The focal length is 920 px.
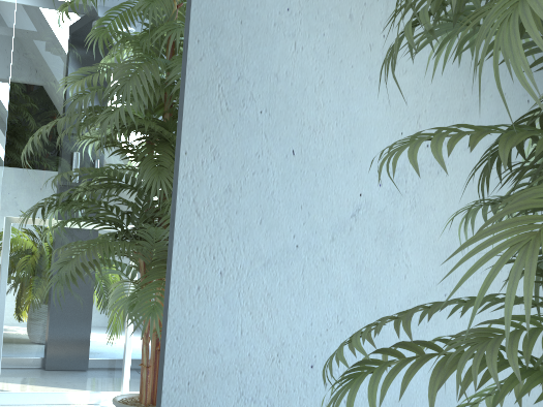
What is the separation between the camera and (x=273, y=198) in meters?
2.18

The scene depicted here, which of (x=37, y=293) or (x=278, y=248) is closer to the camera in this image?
(x=37, y=293)

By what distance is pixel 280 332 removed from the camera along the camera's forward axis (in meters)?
2.20

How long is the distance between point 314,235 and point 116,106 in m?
0.58

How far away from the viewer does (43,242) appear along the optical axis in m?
1.95

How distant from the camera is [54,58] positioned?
6.43 feet

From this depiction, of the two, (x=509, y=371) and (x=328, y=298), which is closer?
(x=328, y=298)

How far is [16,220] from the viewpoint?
6.32ft

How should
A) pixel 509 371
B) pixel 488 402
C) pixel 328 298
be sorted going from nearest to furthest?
1. pixel 488 402
2. pixel 328 298
3. pixel 509 371

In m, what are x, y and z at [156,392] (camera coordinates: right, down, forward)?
(-0.26, 0.43, 2.07)

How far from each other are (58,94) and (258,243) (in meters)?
0.58

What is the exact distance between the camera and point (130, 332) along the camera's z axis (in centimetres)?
204

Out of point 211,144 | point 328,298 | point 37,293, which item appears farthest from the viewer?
point 328,298

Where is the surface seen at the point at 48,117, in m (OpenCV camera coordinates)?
(-0.48, -0.19, 1.96)

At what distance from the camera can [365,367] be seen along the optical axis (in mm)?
1308

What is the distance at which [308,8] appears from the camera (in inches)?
87.4

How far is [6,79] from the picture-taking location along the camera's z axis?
6.29ft

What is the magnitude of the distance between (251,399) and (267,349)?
12 cm

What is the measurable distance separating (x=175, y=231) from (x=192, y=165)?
157mm

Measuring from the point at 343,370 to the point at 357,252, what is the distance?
29cm

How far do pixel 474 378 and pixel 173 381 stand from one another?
1.11 metres

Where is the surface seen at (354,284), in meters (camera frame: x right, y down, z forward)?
(0.20, 0.20, 2.29)

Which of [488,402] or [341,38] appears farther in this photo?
[341,38]
